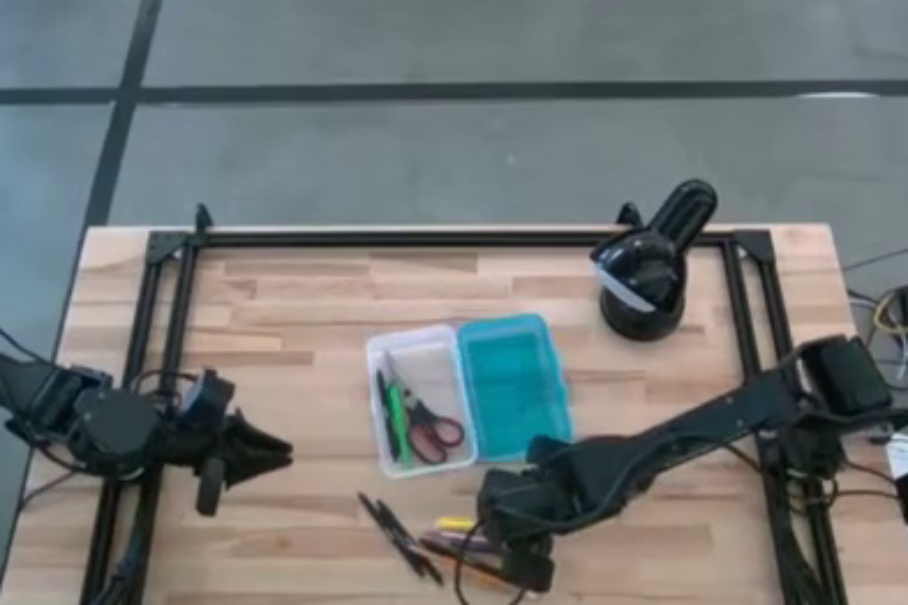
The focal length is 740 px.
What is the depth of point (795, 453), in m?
0.891
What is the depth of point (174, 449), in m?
0.785
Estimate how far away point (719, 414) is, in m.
0.684
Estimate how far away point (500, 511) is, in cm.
75.9
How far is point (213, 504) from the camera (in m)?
0.748
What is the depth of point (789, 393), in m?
0.660
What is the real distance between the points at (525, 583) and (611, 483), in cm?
20.3
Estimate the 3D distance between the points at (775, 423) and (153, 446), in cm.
61.6
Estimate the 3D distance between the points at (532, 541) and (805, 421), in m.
0.350
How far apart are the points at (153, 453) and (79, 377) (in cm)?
11.0
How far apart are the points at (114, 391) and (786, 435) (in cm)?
76.6
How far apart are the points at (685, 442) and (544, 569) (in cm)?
26.4
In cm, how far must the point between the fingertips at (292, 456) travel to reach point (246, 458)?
5.7
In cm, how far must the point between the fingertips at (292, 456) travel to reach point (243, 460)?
5.9
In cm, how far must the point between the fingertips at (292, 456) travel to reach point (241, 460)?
6.1
